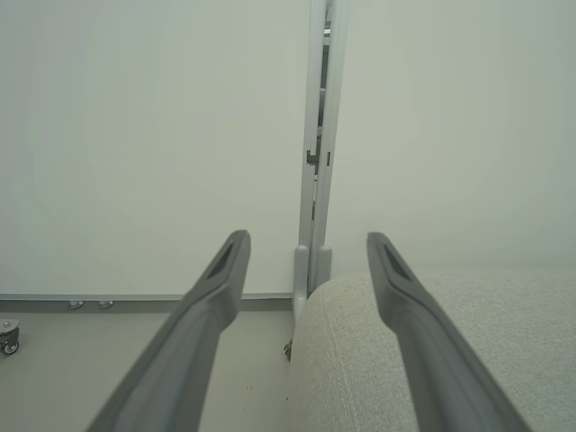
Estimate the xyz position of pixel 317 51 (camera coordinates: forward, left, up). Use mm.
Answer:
(665, -67, 376)

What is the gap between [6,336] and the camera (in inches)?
27.70

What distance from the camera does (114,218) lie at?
76.5 cm

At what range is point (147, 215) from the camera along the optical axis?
2.519ft

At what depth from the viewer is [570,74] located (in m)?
0.699

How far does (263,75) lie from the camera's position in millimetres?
675

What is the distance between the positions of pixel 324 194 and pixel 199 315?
71.4 cm

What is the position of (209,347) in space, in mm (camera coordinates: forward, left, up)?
(77, 20, -34)

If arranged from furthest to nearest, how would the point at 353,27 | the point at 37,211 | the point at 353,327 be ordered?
the point at 37,211 → the point at 353,27 → the point at 353,327

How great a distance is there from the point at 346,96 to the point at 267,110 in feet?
0.625

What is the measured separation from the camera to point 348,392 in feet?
0.986

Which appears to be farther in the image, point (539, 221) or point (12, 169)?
point (539, 221)

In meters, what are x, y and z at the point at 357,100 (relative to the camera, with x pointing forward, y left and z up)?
(0.701, -0.167, 0.278)

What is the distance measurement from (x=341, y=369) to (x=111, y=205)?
690 millimetres

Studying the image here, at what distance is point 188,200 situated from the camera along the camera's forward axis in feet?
2.500

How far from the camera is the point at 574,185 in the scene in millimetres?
805

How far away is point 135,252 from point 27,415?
395mm

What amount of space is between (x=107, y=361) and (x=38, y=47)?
734 mm

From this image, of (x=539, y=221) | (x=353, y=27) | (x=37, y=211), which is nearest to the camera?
(x=353, y=27)

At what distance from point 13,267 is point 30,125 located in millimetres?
396

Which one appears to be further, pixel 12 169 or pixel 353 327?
pixel 12 169

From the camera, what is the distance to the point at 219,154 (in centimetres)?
72.9

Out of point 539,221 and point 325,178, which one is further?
point 539,221
